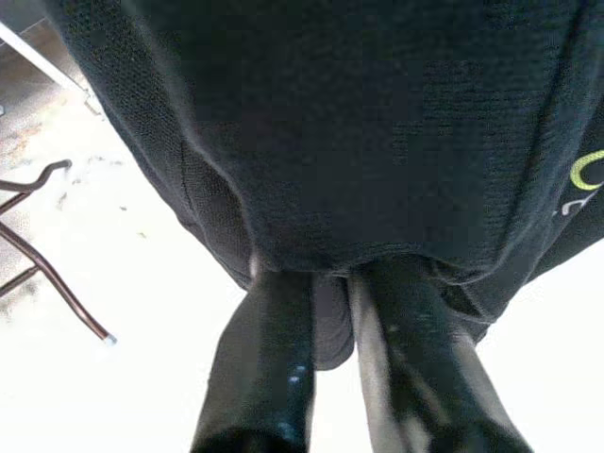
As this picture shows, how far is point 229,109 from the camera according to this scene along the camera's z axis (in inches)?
2.42

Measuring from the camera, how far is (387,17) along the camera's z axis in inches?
2.11

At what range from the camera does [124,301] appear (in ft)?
2.705

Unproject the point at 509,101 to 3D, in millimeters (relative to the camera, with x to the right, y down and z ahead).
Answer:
(32, -20, 56)

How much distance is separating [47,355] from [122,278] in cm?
22.9

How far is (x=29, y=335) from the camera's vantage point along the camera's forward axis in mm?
849

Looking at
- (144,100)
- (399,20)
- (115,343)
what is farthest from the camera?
(115,343)

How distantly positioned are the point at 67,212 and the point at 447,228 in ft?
3.394

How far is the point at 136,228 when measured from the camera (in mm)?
871

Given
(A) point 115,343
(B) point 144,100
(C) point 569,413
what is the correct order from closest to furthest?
(B) point 144,100 < (C) point 569,413 < (A) point 115,343

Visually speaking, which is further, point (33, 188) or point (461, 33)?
point (33, 188)

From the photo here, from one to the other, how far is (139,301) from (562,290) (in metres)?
0.822

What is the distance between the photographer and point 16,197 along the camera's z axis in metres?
0.826

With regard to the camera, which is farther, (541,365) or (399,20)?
(541,365)

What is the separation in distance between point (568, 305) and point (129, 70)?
0.763 m

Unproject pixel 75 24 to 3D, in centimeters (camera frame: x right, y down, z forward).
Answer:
(-3.9, -3.6, 6.6)

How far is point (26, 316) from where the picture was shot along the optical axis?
867 mm

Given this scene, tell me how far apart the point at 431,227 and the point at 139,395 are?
83.4 cm

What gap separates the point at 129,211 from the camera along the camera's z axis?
888 mm

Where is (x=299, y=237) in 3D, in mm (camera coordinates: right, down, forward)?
(0, 1, 71)

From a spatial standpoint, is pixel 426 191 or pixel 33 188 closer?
pixel 426 191

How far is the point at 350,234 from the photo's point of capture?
71 mm
